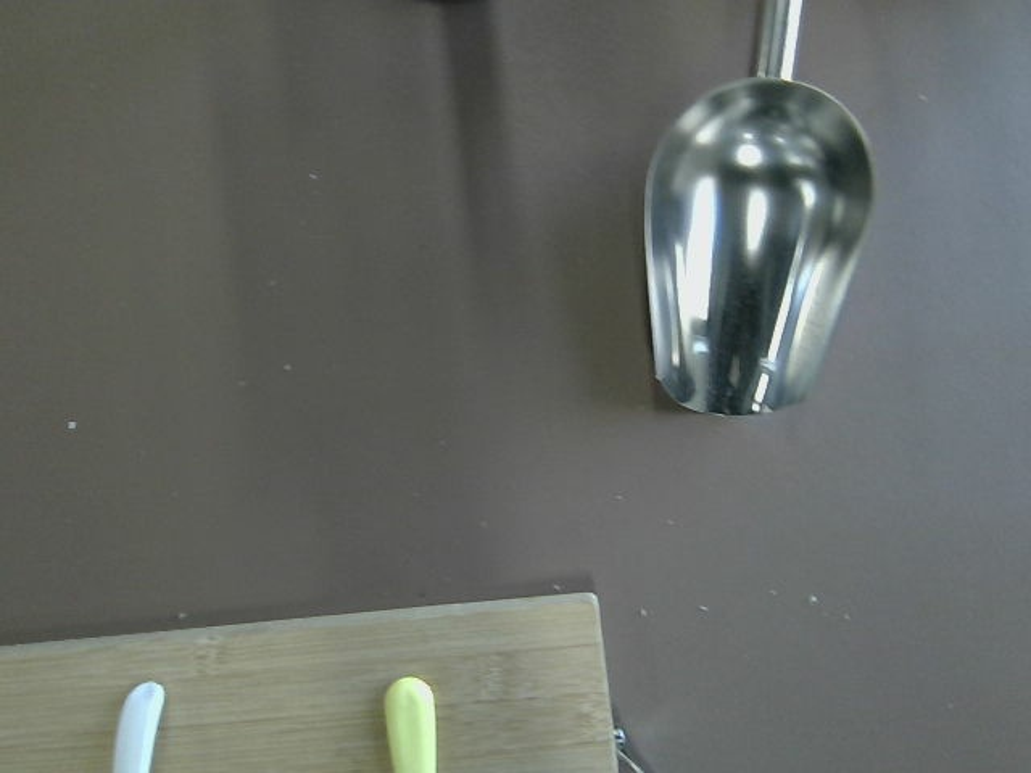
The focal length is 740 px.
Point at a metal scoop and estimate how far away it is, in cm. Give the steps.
Position in the image: (761, 177)
Edges: (759, 33), (759, 411)
Span in the image = 411 - 33 = 378 px
Physical span: about 16.6 cm
Depth = focal length * physical span / span in the image = 740 * 16.6 / 378 = 32.5 cm
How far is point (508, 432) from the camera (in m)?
0.365
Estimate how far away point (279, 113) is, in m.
0.374
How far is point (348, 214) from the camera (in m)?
0.372
